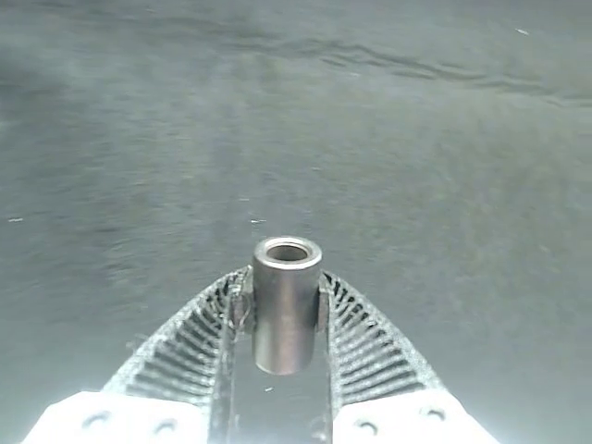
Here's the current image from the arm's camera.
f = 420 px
Question: 8 cm — is the sleeve at column 288, row 315 closer than that to the camera?
Options: Yes | No
Answer: No

Question: Guess how far the point at column 573, row 241 is from the lens.
Options: 120.4 cm | 35.8 cm | 65.6 cm | 221.0 cm
Answer: 35.8 cm

Question: Figure out whether the point at column 62, row 326 or the point at column 513, row 340 is nearer the camera.
Options: the point at column 513, row 340 | the point at column 62, row 326
Answer: the point at column 62, row 326

Question: Would you say the point at column 395, row 130 or the point at column 254, row 233 is farther from the camera?
Options: the point at column 254, row 233 | the point at column 395, row 130
Answer: the point at column 395, row 130

